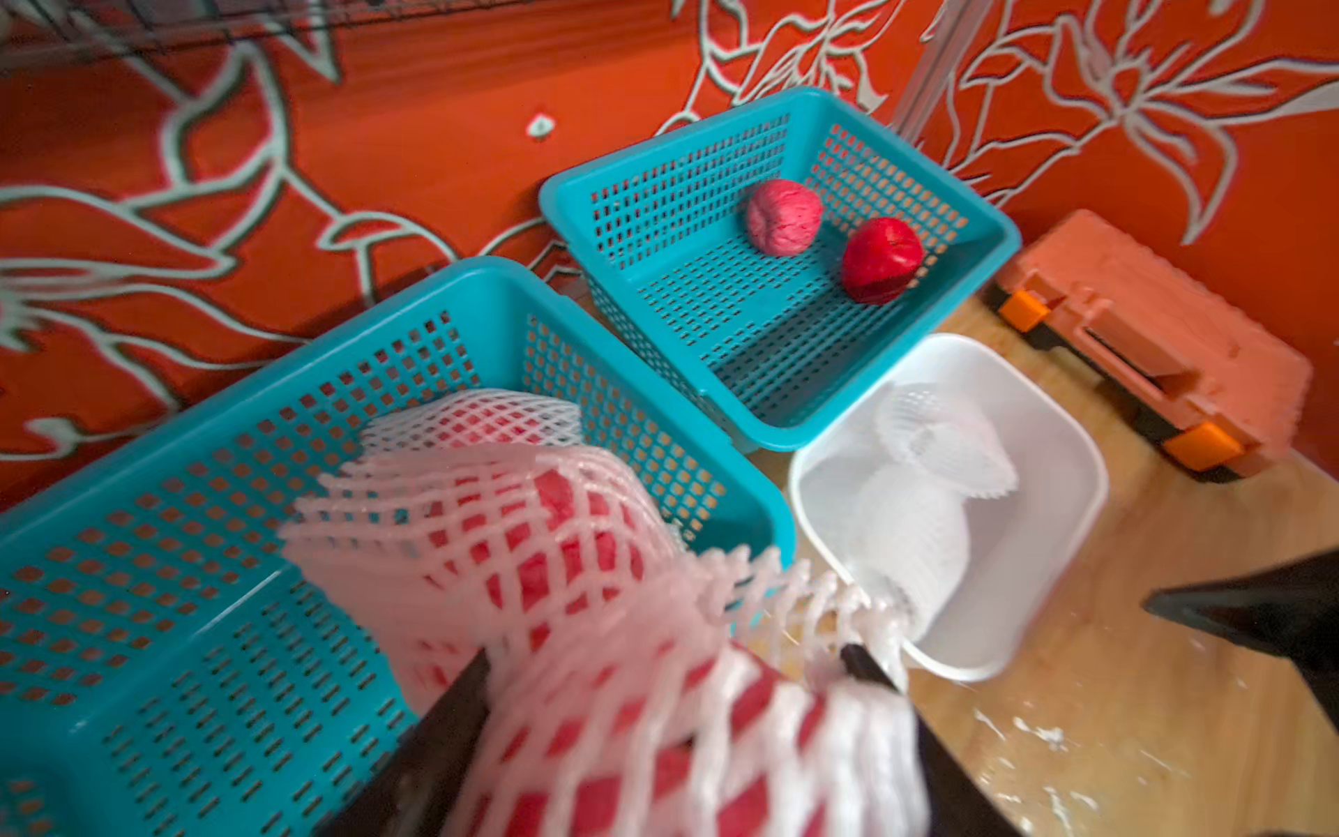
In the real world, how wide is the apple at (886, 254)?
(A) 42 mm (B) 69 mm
(B) 69 mm
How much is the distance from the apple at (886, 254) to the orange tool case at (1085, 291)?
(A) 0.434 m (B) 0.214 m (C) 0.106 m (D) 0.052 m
(B) 0.214 m
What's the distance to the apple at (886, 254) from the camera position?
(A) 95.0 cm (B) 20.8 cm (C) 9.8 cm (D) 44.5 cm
(D) 44.5 cm
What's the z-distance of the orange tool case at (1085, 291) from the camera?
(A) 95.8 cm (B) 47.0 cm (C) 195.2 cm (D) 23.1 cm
(B) 47.0 cm
